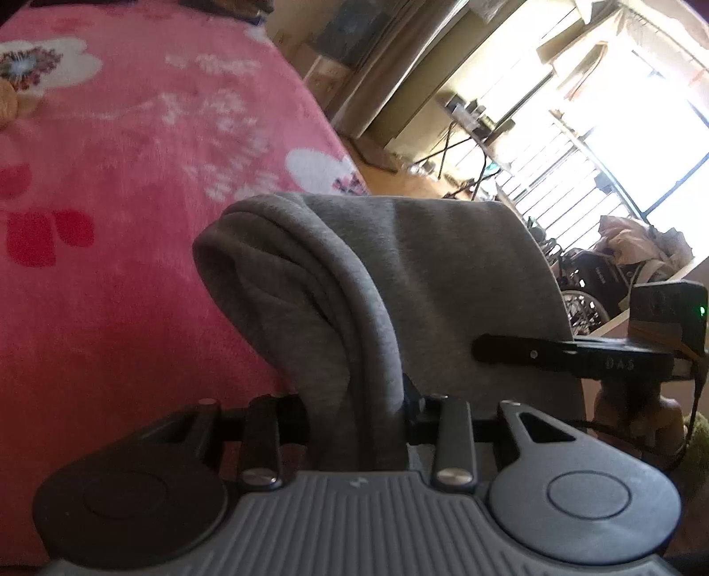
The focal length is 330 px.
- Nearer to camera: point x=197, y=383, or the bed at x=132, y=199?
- Point x=197, y=383.
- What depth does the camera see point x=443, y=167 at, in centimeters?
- 216.1 cm.
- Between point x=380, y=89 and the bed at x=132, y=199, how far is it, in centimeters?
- 163.8 cm.
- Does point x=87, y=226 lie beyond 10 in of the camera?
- No.
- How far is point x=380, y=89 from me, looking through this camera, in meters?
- 1.419 m.
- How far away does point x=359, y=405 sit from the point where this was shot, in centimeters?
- 10.5 cm.
